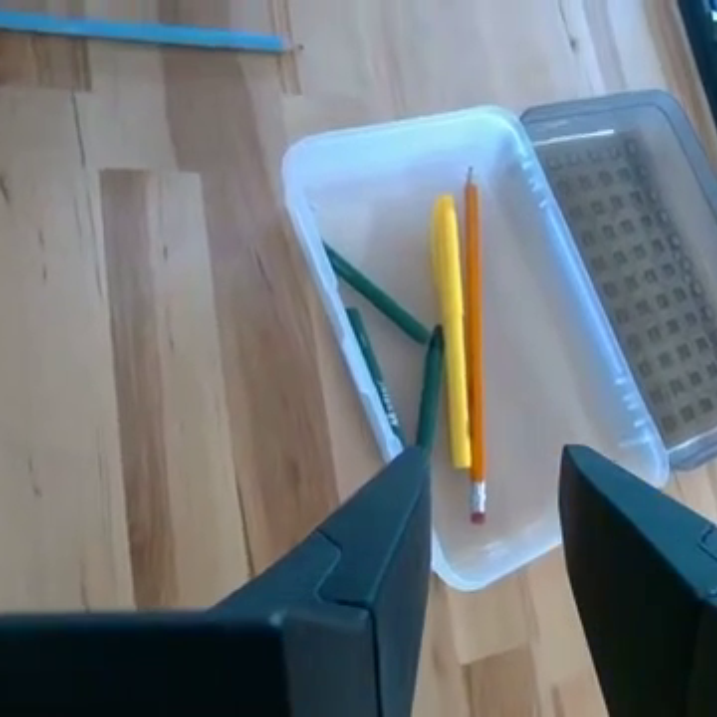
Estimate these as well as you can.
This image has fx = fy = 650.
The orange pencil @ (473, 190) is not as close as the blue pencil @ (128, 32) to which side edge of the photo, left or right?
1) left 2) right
1)
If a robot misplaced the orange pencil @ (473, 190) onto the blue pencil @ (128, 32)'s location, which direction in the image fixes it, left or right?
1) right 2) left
1)
